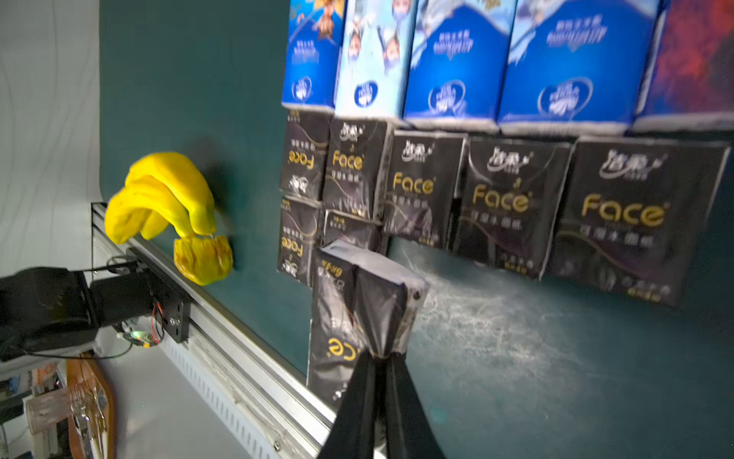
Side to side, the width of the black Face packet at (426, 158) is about 1.8 in.
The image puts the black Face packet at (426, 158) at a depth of 6.0 in.
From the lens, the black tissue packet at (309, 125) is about 7.7 in away.
